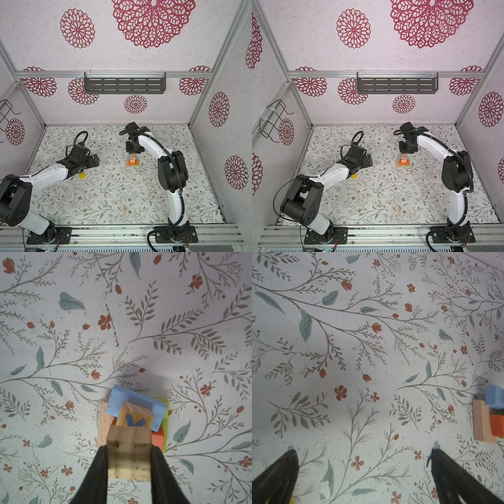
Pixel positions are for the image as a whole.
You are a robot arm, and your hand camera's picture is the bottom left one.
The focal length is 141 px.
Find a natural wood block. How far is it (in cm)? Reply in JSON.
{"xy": [129, 456], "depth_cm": 8.8}
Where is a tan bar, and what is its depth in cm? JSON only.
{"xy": [104, 426], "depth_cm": 17.3}
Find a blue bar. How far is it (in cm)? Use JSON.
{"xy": [137, 400], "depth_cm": 14.8}
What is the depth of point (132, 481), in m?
0.200
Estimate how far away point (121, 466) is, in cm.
9.0
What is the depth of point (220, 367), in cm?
16.5
